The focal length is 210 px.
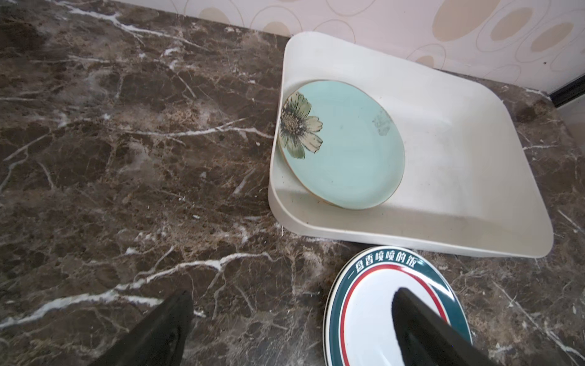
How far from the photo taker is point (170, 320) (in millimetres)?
79

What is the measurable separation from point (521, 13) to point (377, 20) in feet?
0.89

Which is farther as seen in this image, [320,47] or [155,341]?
[320,47]

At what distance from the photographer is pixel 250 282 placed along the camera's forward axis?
0.768 feet

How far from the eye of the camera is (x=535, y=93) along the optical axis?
531mm

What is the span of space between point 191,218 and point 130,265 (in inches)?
2.76

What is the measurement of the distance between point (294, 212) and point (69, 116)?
11.50 inches

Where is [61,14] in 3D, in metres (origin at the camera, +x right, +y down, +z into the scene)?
(-0.328, -0.224, 0.295)

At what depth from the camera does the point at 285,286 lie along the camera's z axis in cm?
24.1

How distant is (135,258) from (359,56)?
0.38 meters

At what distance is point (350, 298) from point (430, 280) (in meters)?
0.11

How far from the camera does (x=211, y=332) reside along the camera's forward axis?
21.1 cm

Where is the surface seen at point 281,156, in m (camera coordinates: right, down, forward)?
(-0.015, -0.035, 0.296)

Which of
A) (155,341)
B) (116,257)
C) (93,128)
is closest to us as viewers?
(155,341)

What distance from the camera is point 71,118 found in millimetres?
250

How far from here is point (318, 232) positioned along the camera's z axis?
20.9 cm

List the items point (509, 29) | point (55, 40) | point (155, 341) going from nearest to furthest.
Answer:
point (155, 341) < point (55, 40) < point (509, 29)

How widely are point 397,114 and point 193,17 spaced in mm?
385

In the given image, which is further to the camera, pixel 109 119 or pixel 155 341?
pixel 109 119

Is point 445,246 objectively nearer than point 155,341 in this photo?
No

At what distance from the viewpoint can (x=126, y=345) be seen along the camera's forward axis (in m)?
0.06

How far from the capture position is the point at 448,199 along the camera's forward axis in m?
0.34

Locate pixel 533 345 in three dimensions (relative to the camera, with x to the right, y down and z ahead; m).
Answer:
(0.332, 0.209, 0.289)
